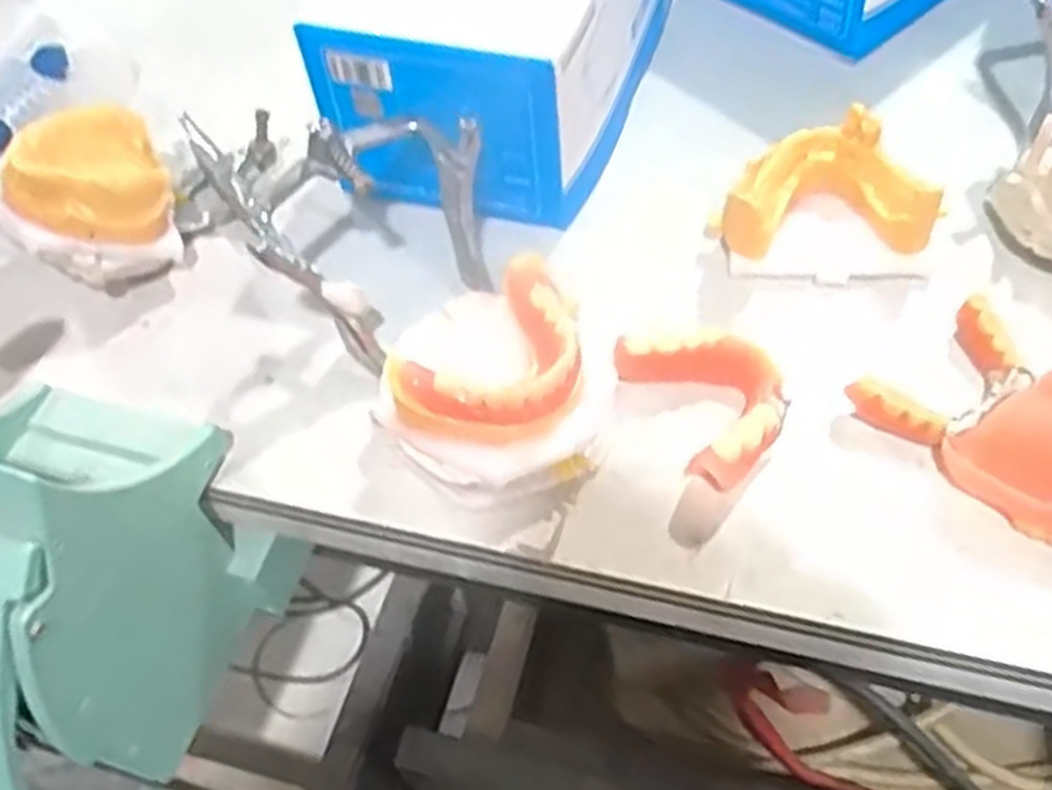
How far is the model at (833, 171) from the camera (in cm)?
36.8
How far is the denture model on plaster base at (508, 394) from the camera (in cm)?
33.2
